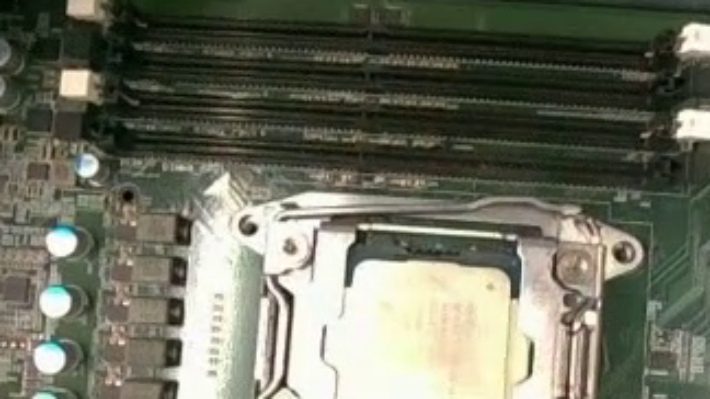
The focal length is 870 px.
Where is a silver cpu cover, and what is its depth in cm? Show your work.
Location: (432, 325)
Endpoints: (260, 343), (599, 360)
Span in pixels = sqrt((599 - 260)**2 + (360 - 343)**2) = 339 px
True span ~ 8.2 cm
Distance from the camera = focal length * true span / span in pixels = 870 * 8.2 / 339 = 21.0 cm
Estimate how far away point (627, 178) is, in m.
0.213
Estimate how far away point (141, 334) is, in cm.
21.8
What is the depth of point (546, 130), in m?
0.216
